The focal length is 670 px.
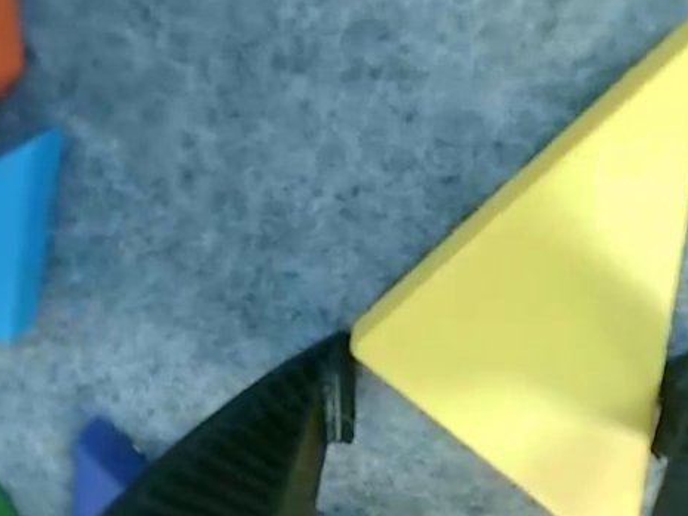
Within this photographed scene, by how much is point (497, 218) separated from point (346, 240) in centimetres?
2.5

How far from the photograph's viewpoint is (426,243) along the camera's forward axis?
10.5cm

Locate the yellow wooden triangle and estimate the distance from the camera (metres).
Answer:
(564, 277), 0.098 metres

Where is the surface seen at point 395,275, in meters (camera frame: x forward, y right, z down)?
(0.108, 0.008, 0.003)

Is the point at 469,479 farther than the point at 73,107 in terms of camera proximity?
Yes

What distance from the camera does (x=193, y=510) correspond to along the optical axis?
0.277 ft

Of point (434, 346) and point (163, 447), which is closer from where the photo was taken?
point (434, 346)

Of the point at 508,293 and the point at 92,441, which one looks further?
the point at 92,441

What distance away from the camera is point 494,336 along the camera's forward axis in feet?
0.341

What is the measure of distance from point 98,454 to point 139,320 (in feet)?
0.082

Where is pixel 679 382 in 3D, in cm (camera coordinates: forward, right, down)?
(10.0, 5.2, 1.9)

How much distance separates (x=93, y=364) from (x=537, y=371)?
0.076m

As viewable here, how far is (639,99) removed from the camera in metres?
0.087

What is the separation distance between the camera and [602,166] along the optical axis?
0.301 ft

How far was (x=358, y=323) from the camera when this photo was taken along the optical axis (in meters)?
0.112

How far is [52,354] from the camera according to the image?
12.2 centimetres

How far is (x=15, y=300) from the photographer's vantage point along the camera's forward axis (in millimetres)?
107
